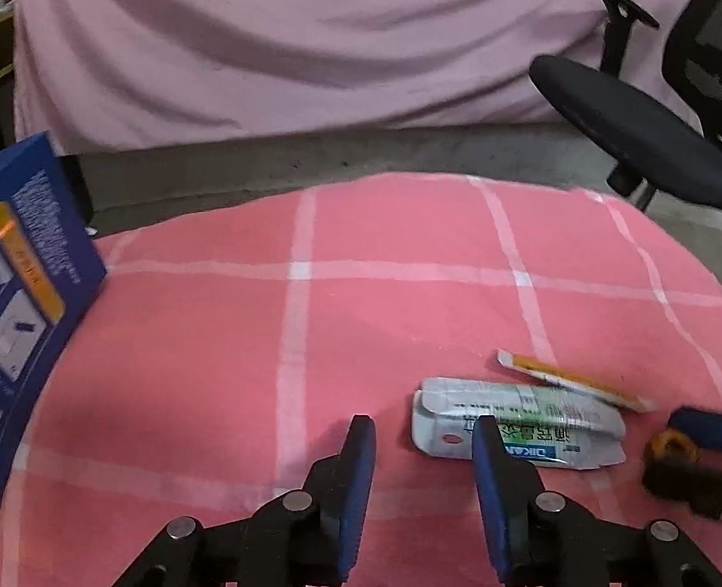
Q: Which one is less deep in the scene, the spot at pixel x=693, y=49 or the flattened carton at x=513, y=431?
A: the flattened carton at x=513, y=431
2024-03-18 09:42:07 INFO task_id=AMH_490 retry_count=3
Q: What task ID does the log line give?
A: The task ID is AMH_490.
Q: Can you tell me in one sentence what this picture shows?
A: Two dark gripper fingers reach over a surface covered in pink checked cloth, with a crumpled white and green packet, a thin orange and white item and a blue box on it.
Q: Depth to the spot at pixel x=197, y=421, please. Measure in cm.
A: 11.3 centimetres
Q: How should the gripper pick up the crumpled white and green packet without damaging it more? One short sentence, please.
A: Close the fingers gently across its narrow side and lift it without squeezing hard.
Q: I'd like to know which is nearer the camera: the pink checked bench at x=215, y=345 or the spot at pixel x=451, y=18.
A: the pink checked bench at x=215, y=345
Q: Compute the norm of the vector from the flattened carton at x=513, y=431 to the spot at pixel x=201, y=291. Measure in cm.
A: 13.3 centimetres
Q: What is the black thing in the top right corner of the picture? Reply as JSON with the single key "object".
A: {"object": "office chair"}
